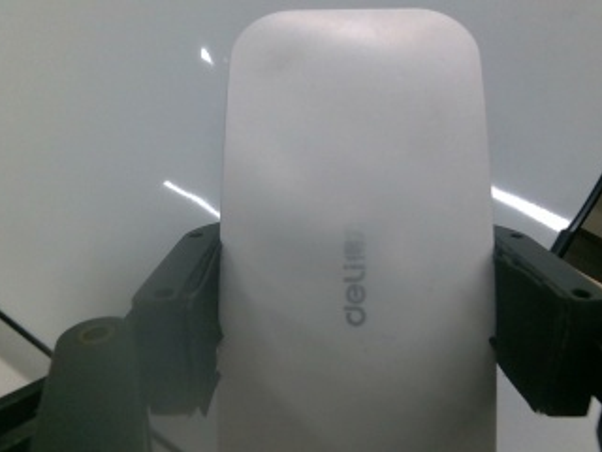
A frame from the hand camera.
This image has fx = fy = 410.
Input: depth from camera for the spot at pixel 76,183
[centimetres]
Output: around 18 centimetres
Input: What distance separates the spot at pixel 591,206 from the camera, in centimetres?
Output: around 14 centimetres
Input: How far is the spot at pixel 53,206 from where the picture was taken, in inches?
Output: around 7 inches
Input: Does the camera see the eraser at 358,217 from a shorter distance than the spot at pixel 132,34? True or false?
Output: true
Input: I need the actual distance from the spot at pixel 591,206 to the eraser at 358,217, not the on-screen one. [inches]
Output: around 4 inches
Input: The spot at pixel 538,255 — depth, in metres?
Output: around 0.08 metres
